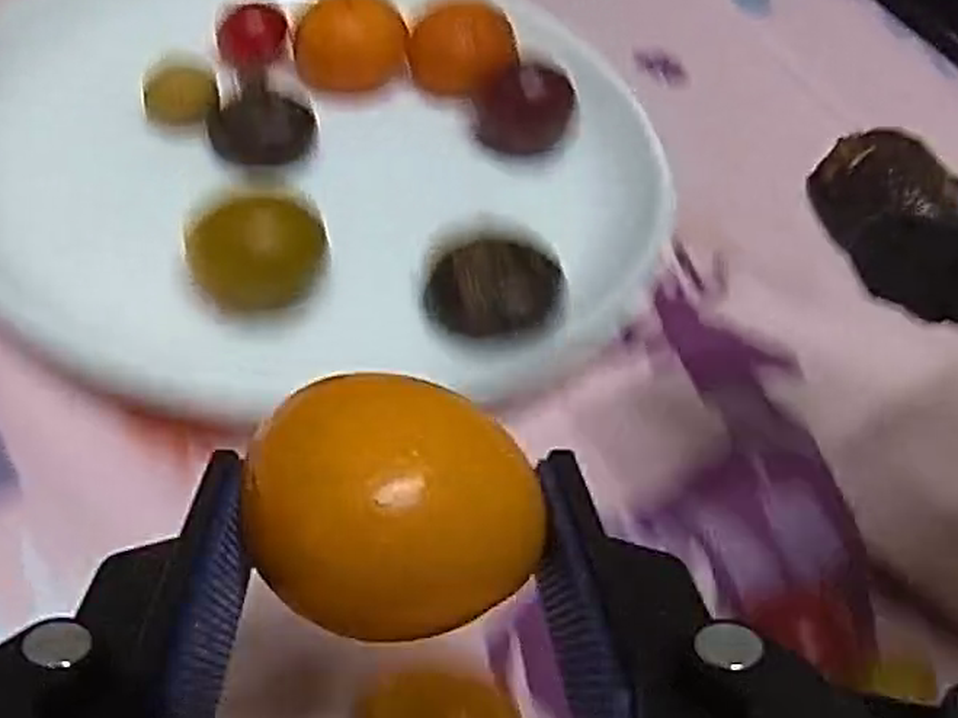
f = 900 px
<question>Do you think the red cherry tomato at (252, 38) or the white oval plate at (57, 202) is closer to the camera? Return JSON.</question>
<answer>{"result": "white oval plate"}</answer>
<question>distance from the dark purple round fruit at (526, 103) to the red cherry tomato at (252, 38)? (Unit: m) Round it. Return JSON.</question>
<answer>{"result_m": 0.11}</answer>
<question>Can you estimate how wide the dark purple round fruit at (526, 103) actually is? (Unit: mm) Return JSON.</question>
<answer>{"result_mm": 37}</answer>
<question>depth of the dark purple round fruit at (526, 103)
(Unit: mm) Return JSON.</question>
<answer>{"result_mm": 319}</answer>
